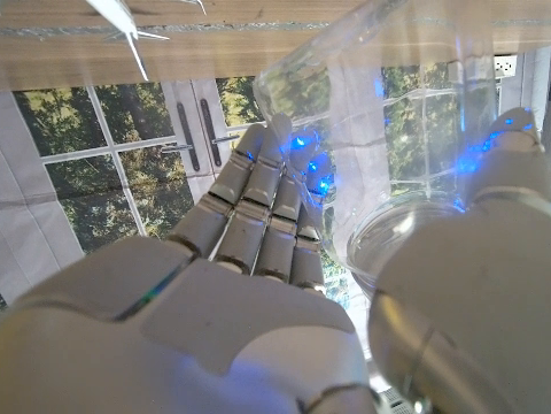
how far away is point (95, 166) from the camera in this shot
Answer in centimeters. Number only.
54.7
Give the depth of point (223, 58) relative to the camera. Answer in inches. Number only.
16.1
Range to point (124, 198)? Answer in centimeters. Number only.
56.6
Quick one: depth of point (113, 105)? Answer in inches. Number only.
20.8
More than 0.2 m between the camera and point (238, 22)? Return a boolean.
true
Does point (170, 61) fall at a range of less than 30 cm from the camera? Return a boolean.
false
